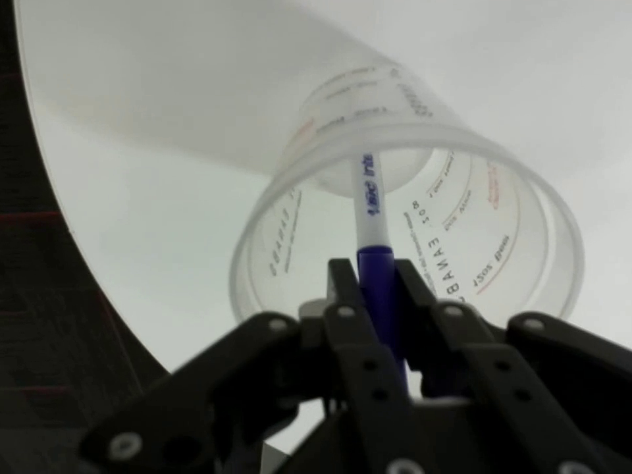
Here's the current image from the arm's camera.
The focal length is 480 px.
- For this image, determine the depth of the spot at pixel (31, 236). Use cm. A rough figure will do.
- Roughly 103 cm.
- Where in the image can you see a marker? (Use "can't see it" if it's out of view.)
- (376, 266)
